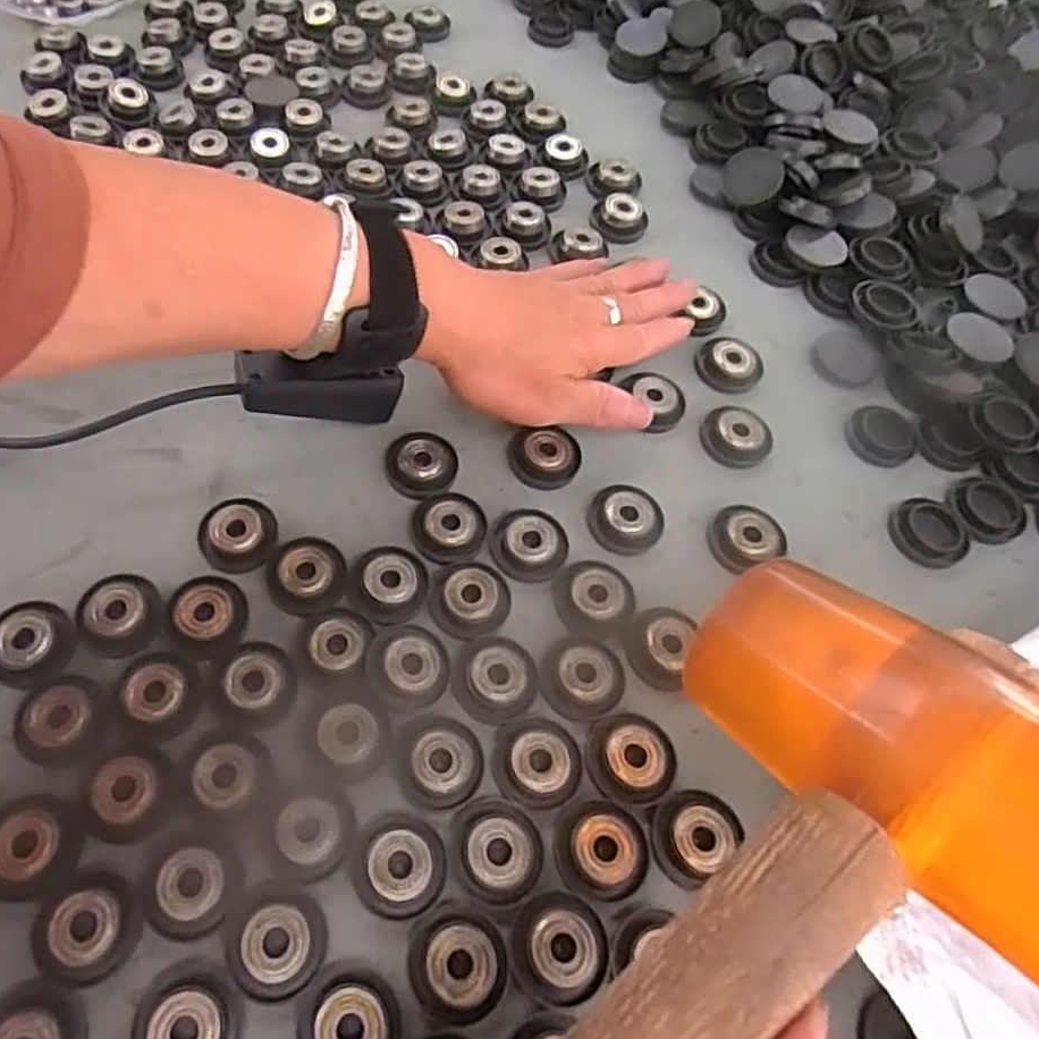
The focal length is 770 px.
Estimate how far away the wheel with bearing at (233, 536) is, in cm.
32.4
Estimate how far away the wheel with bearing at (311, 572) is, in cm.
31.6
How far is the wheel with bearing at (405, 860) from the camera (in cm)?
26.2
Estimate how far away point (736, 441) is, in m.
0.362
